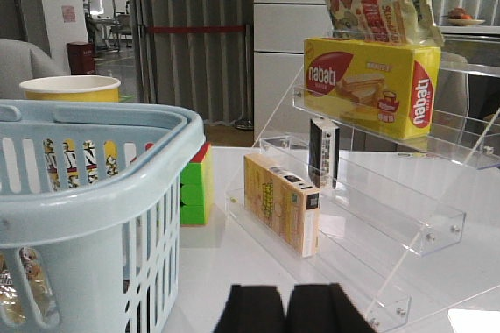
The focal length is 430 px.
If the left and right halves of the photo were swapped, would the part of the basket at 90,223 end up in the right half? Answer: yes
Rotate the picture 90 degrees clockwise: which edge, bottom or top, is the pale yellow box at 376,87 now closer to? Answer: bottom
